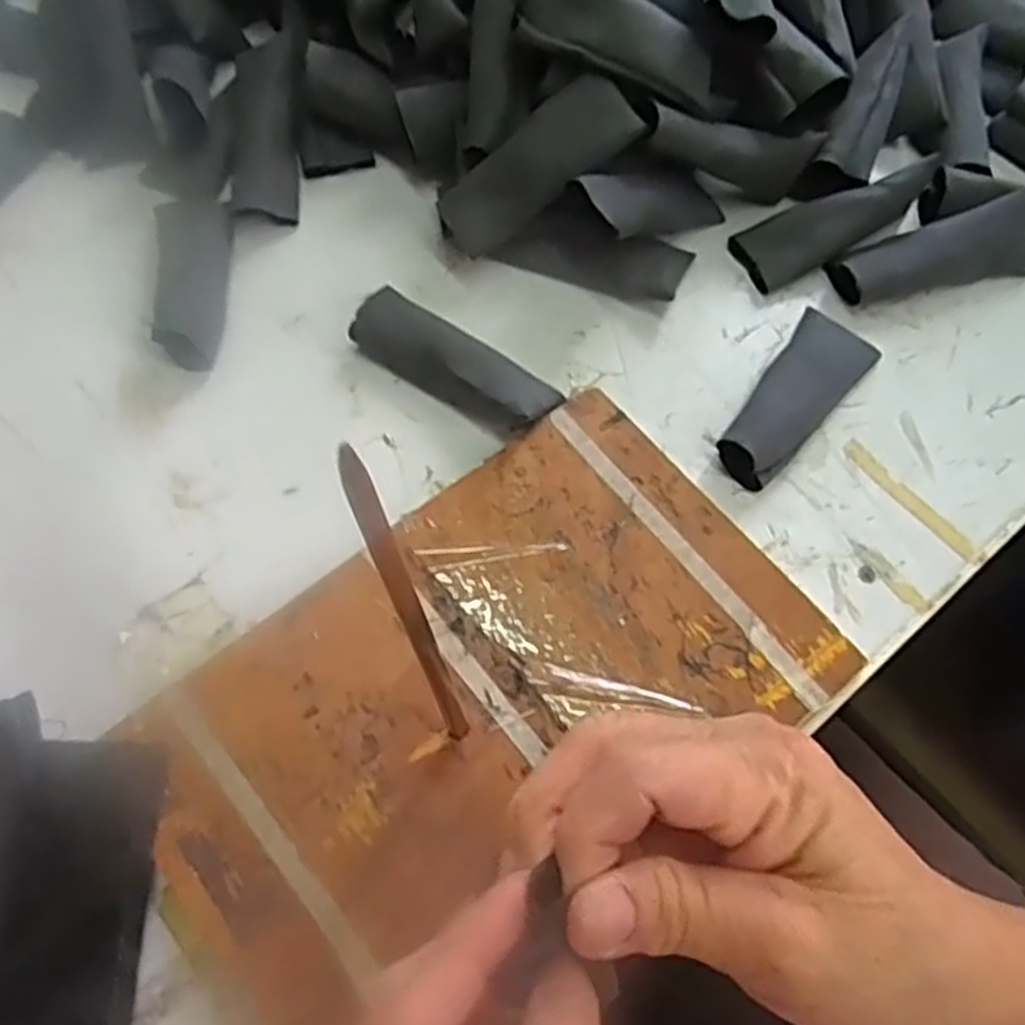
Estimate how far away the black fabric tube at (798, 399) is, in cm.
40.5
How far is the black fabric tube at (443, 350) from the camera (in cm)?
41.1
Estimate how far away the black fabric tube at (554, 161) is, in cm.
41.7
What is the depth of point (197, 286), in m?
0.424
